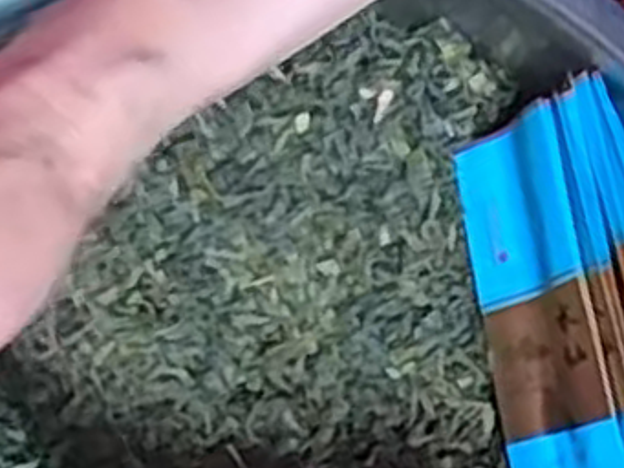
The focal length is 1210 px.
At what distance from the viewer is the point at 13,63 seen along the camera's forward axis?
0.326 metres

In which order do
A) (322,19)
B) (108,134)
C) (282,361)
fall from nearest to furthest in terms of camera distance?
(108,134), (322,19), (282,361)

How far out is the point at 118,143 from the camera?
0.322 m

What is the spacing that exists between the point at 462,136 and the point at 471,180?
0.018 m

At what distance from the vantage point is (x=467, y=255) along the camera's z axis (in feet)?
1.444

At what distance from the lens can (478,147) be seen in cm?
43.3

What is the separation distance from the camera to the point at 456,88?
1.451 feet

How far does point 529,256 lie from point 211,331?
0.109 m

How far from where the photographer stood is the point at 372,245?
42.6 centimetres

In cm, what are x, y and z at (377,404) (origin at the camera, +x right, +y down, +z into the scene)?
(2.4, 6.1, 43.5)

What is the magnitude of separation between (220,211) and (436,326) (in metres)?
0.087

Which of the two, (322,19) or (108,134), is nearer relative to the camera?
(108,134)

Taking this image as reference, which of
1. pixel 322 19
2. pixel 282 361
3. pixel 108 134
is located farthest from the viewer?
pixel 282 361

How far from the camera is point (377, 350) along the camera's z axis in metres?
0.428

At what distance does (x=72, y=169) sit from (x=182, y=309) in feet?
0.368

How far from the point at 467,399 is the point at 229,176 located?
11.6 centimetres

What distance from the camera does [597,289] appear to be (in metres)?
0.384

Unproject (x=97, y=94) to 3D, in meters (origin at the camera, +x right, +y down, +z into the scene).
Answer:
(-0.052, -0.035, 0.315)

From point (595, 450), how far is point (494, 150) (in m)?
0.111

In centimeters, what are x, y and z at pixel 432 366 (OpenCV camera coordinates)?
(4.3, 4.8, 43.5)

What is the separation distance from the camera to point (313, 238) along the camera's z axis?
42.0 cm

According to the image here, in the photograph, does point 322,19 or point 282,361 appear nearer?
point 322,19
